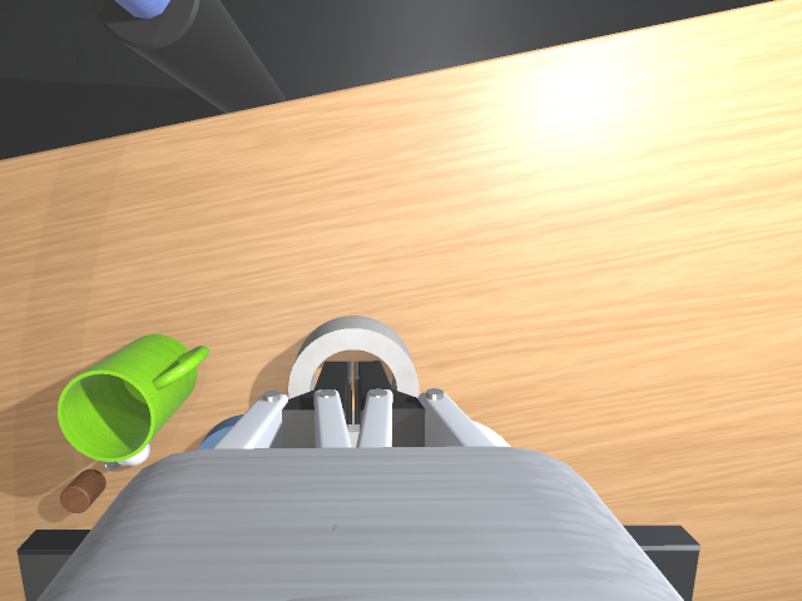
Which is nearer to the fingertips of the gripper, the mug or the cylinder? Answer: the mug
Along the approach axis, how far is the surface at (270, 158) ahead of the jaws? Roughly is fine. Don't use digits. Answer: two hundred ninety-six millimetres
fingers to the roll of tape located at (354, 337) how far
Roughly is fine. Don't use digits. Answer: two hundred fifty-one millimetres
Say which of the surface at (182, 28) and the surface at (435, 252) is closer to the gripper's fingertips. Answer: the surface at (435, 252)
